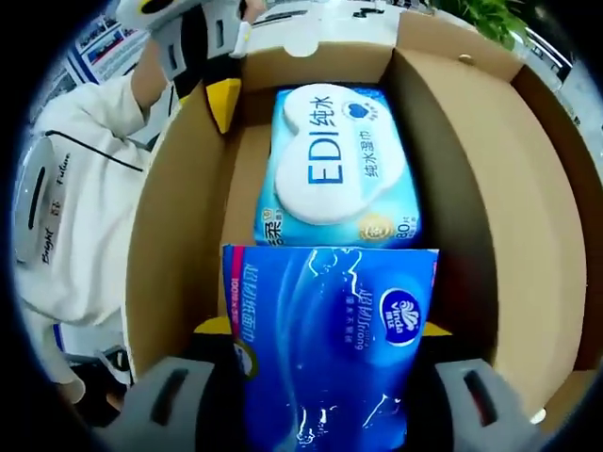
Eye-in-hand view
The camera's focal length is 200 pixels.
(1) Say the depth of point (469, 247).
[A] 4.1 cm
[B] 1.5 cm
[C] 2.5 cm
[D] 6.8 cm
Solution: D
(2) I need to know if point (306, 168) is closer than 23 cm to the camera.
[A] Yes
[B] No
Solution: A
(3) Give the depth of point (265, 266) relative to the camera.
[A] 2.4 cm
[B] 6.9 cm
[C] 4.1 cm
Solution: B
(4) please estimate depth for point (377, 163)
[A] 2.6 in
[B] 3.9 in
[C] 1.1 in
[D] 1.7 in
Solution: B
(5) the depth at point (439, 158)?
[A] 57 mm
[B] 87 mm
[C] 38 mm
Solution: B
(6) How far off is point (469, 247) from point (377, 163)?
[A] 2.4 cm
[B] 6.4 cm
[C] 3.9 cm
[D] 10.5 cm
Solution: B
